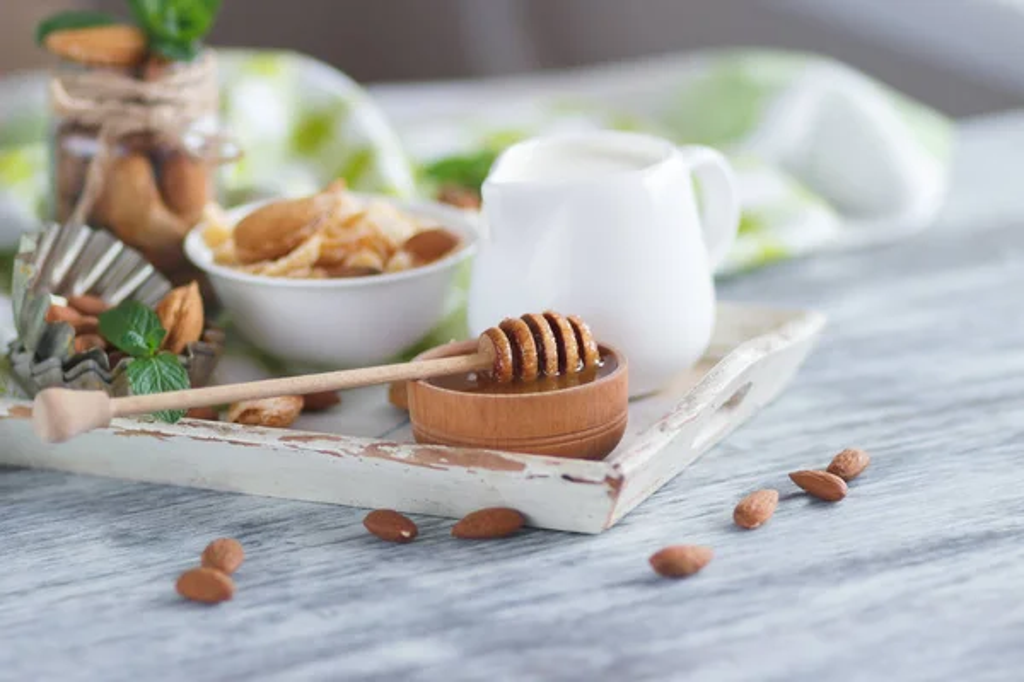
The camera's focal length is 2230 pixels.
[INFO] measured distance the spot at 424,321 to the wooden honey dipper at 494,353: 10.9 centimetres
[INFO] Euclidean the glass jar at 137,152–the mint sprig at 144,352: 11.8 centimetres
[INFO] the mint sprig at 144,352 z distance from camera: 68.5 centimetres
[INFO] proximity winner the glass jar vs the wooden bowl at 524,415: The wooden bowl
